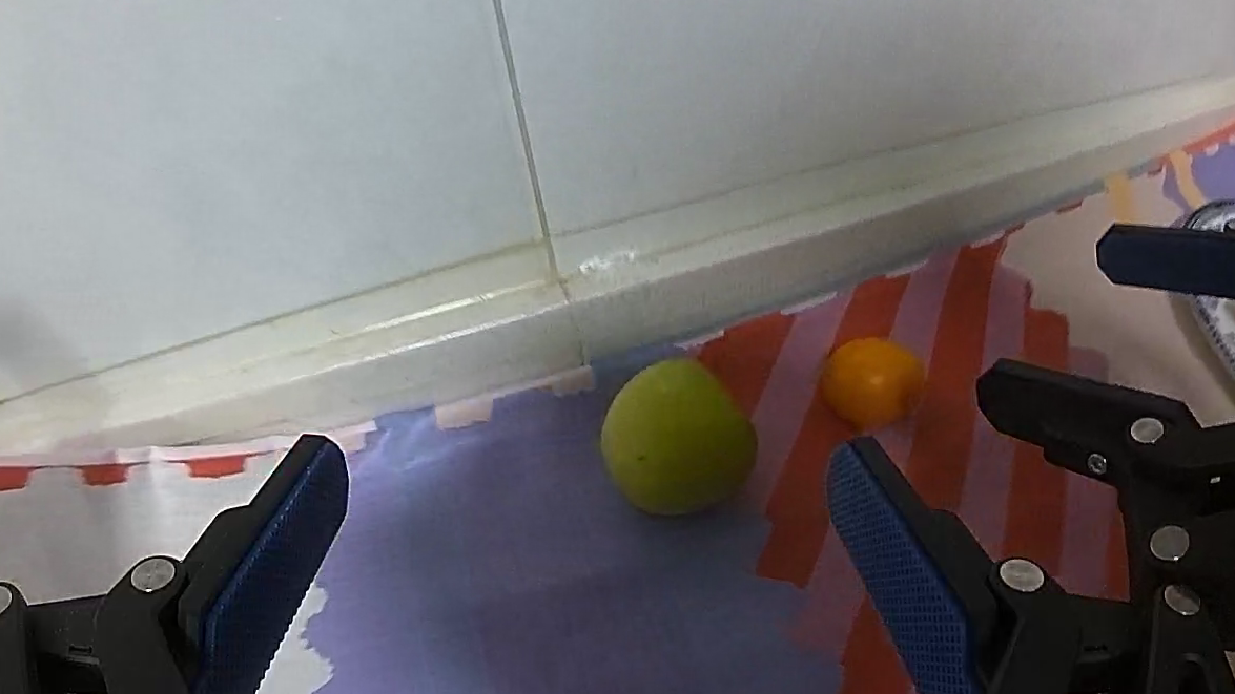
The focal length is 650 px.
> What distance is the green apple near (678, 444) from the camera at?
17.9 centimetres or so.
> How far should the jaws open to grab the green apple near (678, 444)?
About 4.3 centimetres.
